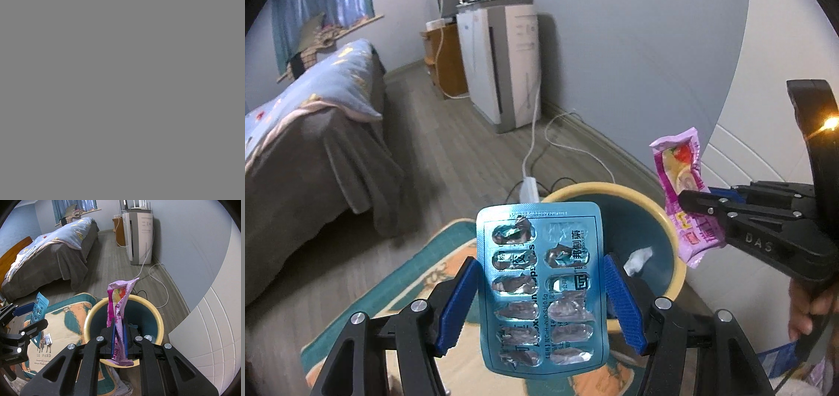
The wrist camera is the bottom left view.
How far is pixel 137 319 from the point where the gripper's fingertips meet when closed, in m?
0.313

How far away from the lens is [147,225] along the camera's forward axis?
1.972 feet

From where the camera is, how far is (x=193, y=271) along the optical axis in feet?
1.241

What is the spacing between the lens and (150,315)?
32.7 cm

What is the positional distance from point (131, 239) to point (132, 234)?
0.193 feet

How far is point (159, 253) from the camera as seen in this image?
761 mm

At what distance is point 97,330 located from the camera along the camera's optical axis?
13.48 inches

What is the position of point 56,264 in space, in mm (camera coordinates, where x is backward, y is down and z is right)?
(-605, -284, -529)

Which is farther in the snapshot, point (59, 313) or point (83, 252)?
point (83, 252)

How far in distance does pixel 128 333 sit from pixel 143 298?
0.871 feet

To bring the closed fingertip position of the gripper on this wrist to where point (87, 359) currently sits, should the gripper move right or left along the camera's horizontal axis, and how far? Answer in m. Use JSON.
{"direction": "left", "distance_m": 0.023}

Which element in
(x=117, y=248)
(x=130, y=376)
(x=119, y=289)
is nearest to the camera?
(x=119, y=289)

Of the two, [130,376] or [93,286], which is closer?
[130,376]

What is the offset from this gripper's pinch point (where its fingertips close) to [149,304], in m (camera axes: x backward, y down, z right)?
(-0.190, -0.016, 0.107)

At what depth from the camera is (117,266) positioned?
3.161 feet

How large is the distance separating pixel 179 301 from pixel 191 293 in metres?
0.145

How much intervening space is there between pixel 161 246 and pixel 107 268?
1.966 ft

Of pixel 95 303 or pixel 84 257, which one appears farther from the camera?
pixel 84 257

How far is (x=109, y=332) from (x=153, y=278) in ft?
2.586

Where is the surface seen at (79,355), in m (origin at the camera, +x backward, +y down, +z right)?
(-0.063, 0.049, -0.034)

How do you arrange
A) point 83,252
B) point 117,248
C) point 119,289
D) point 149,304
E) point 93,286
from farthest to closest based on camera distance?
1. point 117,248
2. point 83,252
3. point 93,286
4. point 149,304
5. point 119,289

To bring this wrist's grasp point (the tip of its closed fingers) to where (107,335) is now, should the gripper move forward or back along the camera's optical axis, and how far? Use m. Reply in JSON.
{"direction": "back", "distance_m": 0.044}

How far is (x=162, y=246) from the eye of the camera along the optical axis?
667 millimetres

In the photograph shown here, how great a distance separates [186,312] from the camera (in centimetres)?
48.4

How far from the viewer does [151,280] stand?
2.531 feet

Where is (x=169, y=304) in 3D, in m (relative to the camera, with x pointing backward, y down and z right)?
(-0.600, 0.041, 0.363)

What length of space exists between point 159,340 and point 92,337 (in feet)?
0.698
